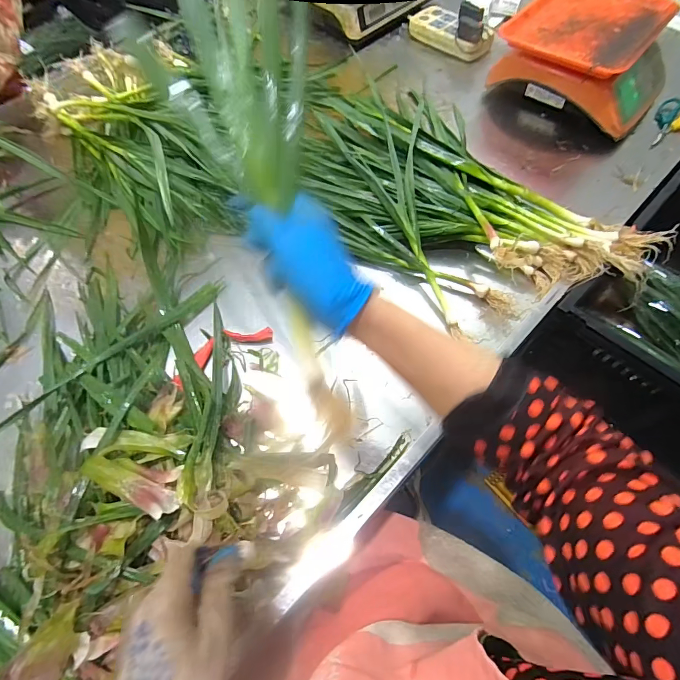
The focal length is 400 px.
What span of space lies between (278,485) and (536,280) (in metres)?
0.470

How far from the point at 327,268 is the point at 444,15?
0.997 meters

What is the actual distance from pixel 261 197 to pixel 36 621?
1.509 ft

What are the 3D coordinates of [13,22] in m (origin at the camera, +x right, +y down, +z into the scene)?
(-0.588, -0.569, 0.810)

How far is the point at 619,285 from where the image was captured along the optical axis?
0.688 meters

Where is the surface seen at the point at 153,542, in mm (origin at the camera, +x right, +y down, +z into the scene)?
(-187, 207, 404)

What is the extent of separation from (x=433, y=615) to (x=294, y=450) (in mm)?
256

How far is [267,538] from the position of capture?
43.6 cm

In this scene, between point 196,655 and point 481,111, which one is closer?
point 196,655

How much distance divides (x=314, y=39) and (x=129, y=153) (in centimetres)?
52.4

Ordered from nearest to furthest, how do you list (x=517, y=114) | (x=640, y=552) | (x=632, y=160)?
(x=640, y=552)
(x=632, y=160)
(x=517, y=114)

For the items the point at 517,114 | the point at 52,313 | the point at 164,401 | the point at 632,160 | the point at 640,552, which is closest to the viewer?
the point at 640,552

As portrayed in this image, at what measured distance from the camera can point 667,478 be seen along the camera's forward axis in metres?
0.621

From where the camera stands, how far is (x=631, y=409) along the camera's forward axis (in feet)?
2.089

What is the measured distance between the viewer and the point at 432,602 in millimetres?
454

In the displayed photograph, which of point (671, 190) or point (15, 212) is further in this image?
point (15, 212)

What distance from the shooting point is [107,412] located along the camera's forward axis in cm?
49.5

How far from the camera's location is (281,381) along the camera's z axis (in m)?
0.547

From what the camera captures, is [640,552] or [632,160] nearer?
[640,552]

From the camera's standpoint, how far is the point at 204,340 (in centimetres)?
59.6

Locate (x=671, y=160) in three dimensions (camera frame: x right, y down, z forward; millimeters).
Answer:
(588, -313, 697)

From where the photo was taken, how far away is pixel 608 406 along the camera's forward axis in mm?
667

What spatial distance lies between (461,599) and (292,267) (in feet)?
1.427
